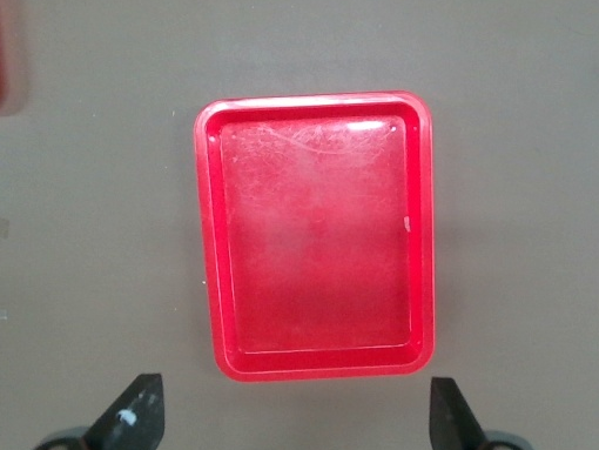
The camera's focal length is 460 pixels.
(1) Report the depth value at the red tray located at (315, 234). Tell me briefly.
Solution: The depth of the red tray located at (315, 234) is 0.555 metres.
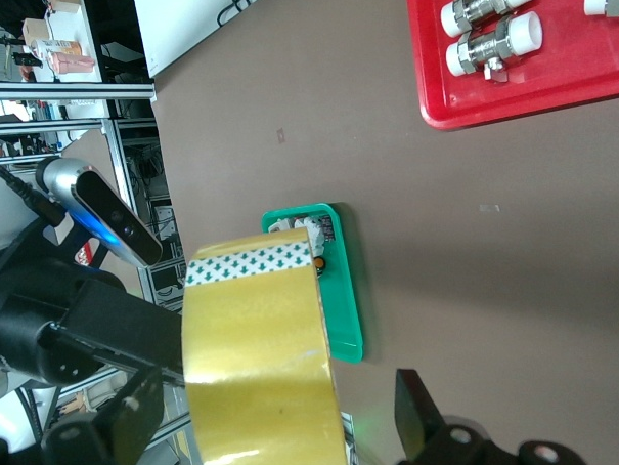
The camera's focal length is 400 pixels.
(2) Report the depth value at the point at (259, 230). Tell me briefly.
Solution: The depth of the point at (259, 230) is 1.036 metres.
